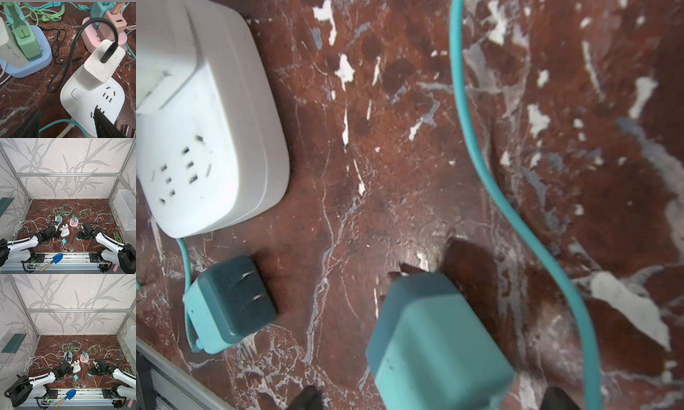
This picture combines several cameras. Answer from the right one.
**distance the white socket block located at (x=213, y=170) and the surface at (x=450, y=367)
[centimetres] Roughly is fine.**
13 centimeters

**Which is closest to the camera between the white socket block located at (x=213, y=170) and the surface at (x=424, y=312)?**
The surface at (x=424, y=312)

**Please tell me the depth of the surface at (x=267, y=409) as seen from the camera. [centimetres] Roughly is fine.**
23 centimeters

**Report the depth value at the surface at (x=376, y=14). [centimetres] Roughly is fine.**
13 centimeters

**Is the surface at (x=557, y=380) less than 4.8 centimeters out from the lens? (yes/no)**
No

**dist the surface at (x=424, y=312) to the surface at (x=267, y=409) in centimetres? Roughly is fine.**
19 centimeters

**Camera distance of the surface at (x=504, y=74) in centimetres? Roughly is fine.**
11 centimeters

